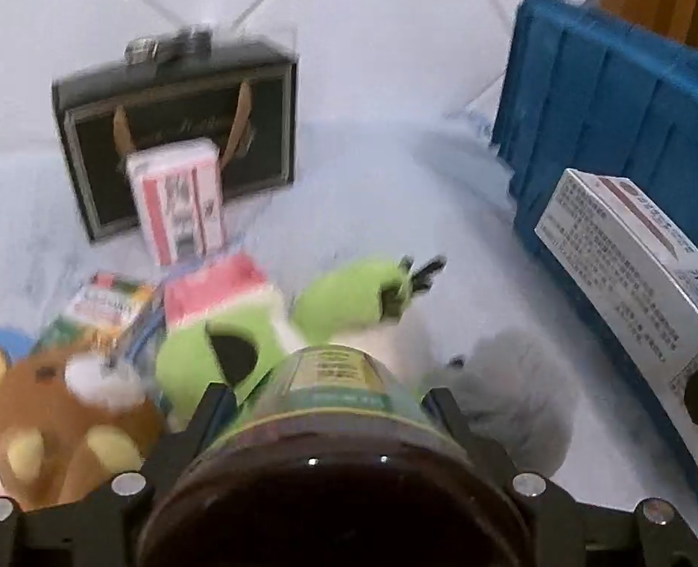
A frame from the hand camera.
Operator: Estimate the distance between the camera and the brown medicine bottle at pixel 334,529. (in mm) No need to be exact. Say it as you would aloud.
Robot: Fifty-nine millimetres
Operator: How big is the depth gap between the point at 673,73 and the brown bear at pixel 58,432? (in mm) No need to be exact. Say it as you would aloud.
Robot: Seventy-four millimetres
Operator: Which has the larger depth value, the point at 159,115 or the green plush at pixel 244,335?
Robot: The point at 159,115
